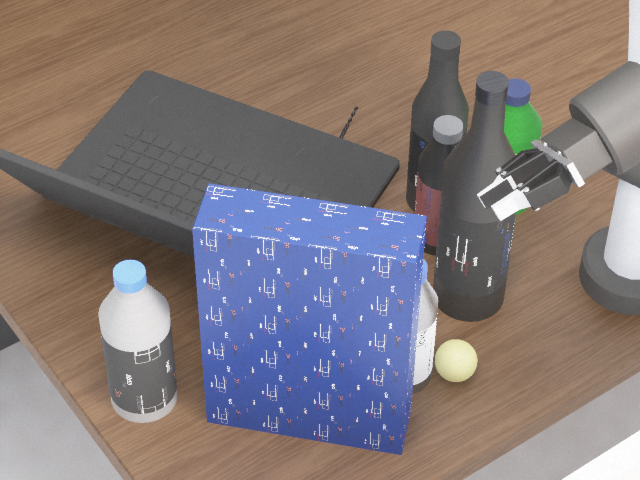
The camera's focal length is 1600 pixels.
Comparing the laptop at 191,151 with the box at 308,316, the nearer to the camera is the box.
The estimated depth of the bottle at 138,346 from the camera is 1.50 m.
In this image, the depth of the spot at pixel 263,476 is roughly 1.54 m.
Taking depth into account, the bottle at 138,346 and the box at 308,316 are 0.17 m apart.
